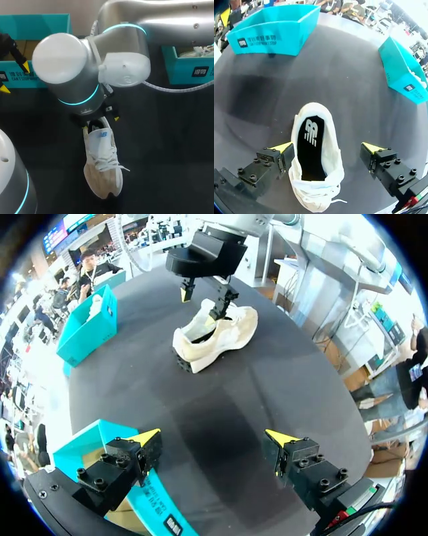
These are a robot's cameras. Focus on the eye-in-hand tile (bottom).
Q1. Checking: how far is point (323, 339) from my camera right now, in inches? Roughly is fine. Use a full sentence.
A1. The depth of point (323, 339) is 29 inches.

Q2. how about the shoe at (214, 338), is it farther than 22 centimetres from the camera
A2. yes

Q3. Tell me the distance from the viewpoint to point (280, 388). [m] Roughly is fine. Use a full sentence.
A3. The range from the camera to point (280, 388) is 0.35 metres.

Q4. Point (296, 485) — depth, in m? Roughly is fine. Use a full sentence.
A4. From the viewpoint of this photo, point (296, 485) is 0.05 metres away.

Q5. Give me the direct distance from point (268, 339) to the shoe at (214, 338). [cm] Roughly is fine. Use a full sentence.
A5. The segment joining point (268, 339) and the shoe at (214, 338) has a length of 20 centimetres.

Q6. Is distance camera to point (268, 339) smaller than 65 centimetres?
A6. yes

